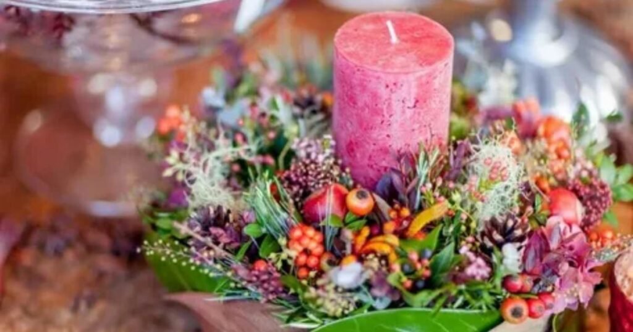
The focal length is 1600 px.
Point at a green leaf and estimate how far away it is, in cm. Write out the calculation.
Position in the image: (418, 321)
Endpoints: (314, 331), (501, 319)
Apparent size = sqrt((501 - 314)^2 + (331 - 319)^2) = 187 px
Physical size: about 10.4 cm
Distance from the camera = focal length * physical size / apparent size = 1600 * 10.4 / 187 = 89.0 cm
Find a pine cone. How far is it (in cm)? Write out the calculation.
Position in the image: (217, 227)
Endpoints: (186, 223), (242, 230)
Apparent size = sqrt((242 - 186)^2 + (230 - 223)^2) = 56 px
Physical size: about 3.2 cm
Distance from the camera = focal length * physical size / apparent size = 1600 * 3.2 / 56 = 91.4 cm
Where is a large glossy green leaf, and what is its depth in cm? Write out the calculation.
Position in the image: (181, 273)
Endpoints: (146, 255), (216, 291)
Apparent size = sqrt((216 - 146)^2 + (291 - 255)^2) = 79 px
Physical size: about 4.8 cm
Distance from the camera = focal length * physical size / apparent size = 1600 * 4.8 / 79 = 97.2 cm
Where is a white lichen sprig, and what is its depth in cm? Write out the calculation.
Position in the image: (208, 168)
Endpoints: (196, 130), (220, 205)
Apparent size = sqrt((220 - 196)^2 + (205 - 130)^2) = 79 px
Physical size: about 4.8 cm
Distance from the camera = focal length * physical size / apparent size = 1600 * 4.8 / 79 = 97.2 cm
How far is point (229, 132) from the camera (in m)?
1.011
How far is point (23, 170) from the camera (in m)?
1.208
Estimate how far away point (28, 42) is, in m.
1.084
